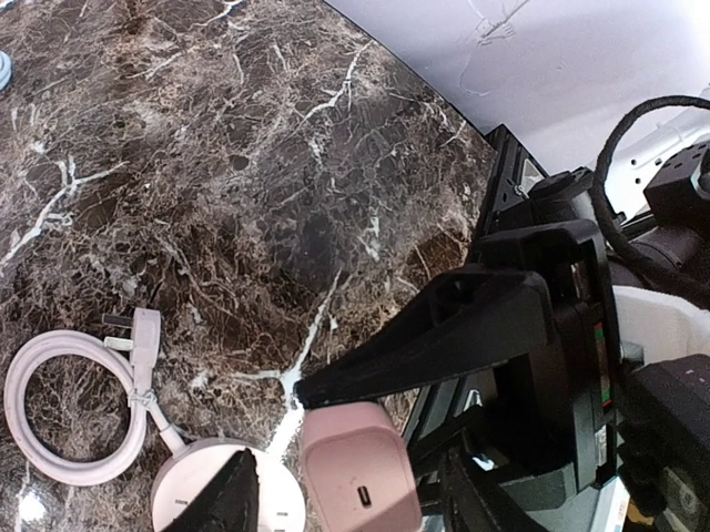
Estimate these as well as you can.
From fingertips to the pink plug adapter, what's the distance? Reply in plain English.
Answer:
I estimate 6 mm.
